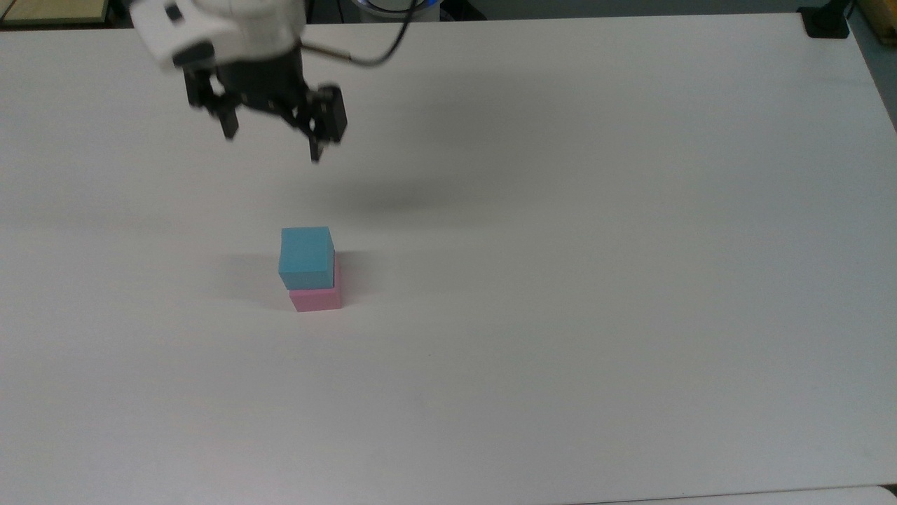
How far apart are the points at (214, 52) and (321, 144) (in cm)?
16.9
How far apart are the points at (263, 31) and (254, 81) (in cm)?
6.1
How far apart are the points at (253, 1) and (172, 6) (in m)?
0.07
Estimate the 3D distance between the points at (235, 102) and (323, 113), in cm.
8.6
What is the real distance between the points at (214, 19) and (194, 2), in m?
0.02
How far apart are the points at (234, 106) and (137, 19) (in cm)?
13.6
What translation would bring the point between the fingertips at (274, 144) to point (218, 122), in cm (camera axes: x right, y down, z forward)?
-5.0, -1.8, -2.4
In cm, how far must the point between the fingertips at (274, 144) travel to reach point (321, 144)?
6.4
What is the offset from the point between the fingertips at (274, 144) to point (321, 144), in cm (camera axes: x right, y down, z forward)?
5.6, 0.6, -3.0
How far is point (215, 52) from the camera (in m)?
0.48
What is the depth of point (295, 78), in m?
0.55
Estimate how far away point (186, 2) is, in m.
0.46
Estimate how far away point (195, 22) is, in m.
0.46
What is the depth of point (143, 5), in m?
0.47
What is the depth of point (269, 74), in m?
0.53
